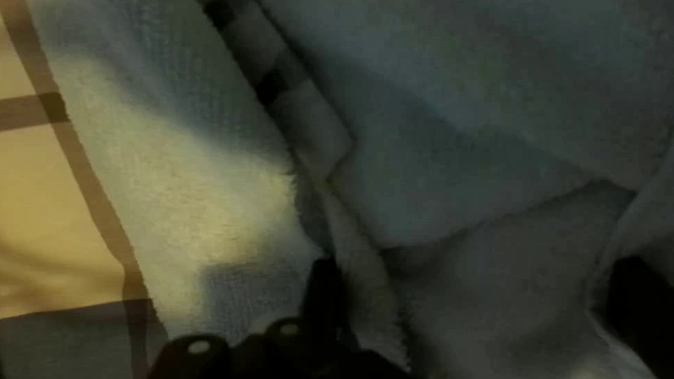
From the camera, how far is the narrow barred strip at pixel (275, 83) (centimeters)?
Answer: Maybe 14.0 centimeters.
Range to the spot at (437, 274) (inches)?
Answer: Its depth is about 5.9 inches.
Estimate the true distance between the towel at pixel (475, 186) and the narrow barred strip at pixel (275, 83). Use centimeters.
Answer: It comes to 6.1 centimeters.
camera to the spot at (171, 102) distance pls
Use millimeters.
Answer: That's 135 millimeters.
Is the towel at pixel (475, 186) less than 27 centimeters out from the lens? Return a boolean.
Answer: True
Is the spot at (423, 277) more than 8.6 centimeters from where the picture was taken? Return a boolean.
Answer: True
